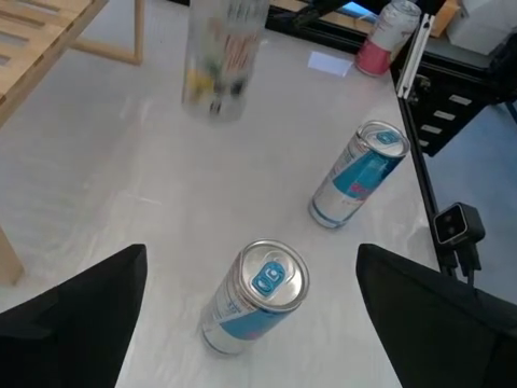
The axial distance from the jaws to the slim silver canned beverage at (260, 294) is 9.1 centimetres.
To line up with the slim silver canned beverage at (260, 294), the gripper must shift right.
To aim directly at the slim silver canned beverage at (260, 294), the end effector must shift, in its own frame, down.
